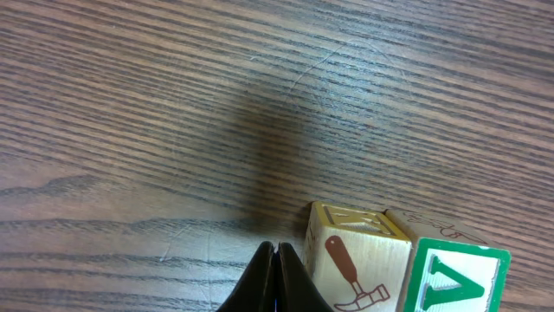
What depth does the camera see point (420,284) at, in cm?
around 8.9 cm
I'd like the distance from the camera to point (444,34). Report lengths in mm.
around 109 mm
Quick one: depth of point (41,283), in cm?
around 12.7 cm
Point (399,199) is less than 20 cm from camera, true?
yes
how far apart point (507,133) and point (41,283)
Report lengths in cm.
around 21.2 cm
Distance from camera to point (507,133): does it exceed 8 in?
no
